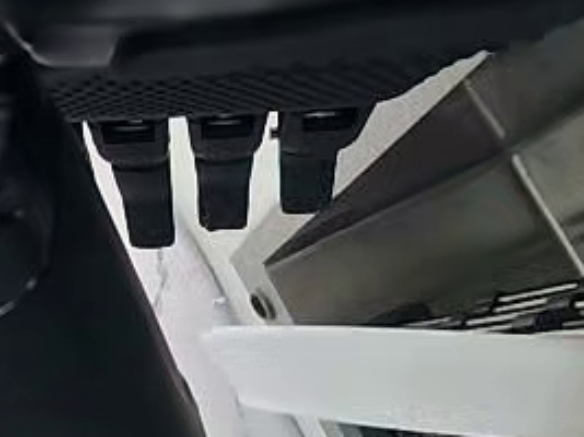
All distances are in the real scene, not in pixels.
Length of the straight line joining the spot at 38,269 and the spot at 357,296? roughly 0.363m
Looking at this photo, would you say the spot at 381,359 is nearer to the camera than the spot at 40,302? True or false? false
Between the spot at 145,5 and the spot at 357,296, what's closest to the camera? the spot at 145,5
Would you say the spot at 47,90 or the spot at 195,263 is farther from the camera? the spot at 195,263
Are the camera and the spot at 38,269 separated by more than 0.03m? True or false? true
What distance is there between the spot at 145,5 and the spot at 47,90? roughly 0.015m
From the spot at 195,263, how far is the spot at 40,302? roughly 0.506m
